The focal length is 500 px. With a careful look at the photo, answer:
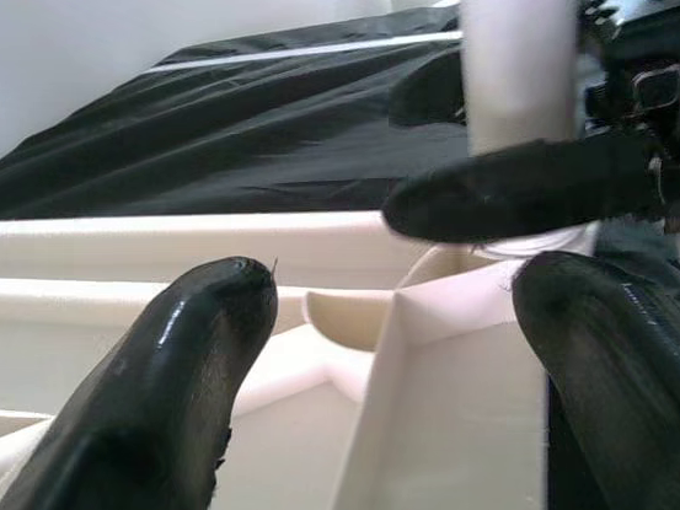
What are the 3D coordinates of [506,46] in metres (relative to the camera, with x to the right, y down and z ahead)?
(0.048, -0.060, 0.142)

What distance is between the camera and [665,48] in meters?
0.134

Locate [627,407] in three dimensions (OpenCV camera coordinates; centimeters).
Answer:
(3.9, 2.1, 6.6)

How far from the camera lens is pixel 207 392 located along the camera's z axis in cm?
7.0

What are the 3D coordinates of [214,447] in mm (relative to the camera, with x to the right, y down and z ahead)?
(-18, 28, 73)

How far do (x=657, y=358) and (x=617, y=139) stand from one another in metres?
0.096

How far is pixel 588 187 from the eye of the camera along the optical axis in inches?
5.40

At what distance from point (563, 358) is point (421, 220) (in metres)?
0.075

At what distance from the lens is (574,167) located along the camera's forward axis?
0.138 metres

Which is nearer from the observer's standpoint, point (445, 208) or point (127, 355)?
point (127, 355)

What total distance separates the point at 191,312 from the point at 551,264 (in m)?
0.061

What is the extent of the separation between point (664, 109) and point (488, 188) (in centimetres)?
5.4

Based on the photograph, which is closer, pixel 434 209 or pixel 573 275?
pixel 573 275

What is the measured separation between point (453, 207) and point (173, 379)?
0.103 metres

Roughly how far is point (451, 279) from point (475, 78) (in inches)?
2.65

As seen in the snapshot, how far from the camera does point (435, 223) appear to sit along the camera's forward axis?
15.0 centimetres

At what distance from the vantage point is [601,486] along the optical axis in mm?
73

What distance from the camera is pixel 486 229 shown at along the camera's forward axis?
0.482 ft

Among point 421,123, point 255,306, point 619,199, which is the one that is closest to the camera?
point 255,306

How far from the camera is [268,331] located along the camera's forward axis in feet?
0.326

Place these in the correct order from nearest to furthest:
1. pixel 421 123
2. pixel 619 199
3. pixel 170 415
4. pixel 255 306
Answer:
pixel 170 415 < pixel 255 306 < pixel 619 199 < pixel 421 123

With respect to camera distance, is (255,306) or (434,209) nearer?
(255,306)

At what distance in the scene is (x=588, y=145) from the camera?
0.453 feet
